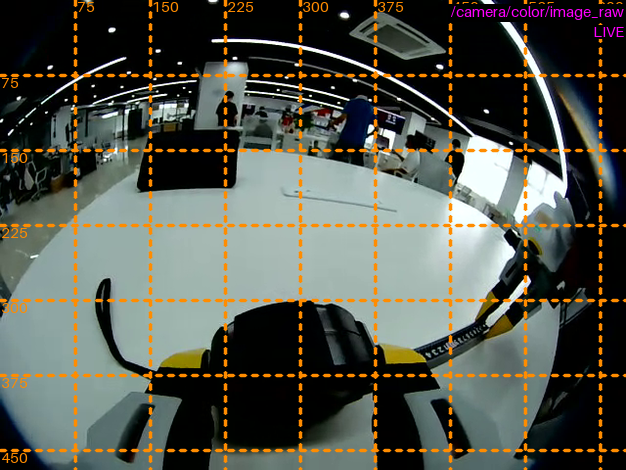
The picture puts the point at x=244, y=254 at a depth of 9 inches.
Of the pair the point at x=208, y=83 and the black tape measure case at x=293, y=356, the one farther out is the point at x=208, y=83.
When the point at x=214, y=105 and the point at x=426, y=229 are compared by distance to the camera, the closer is the point at x=426, y=229.
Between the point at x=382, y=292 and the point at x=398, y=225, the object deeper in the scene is the point at x=398, y=225.
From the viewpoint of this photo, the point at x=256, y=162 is 26 inches away.
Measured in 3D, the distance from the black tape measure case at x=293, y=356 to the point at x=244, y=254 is 7 inches.
